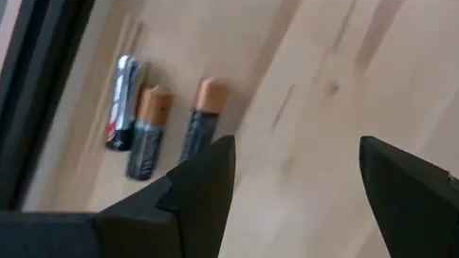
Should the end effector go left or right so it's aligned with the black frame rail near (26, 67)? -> left
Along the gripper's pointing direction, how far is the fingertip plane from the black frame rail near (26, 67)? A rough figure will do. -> 0.05 m
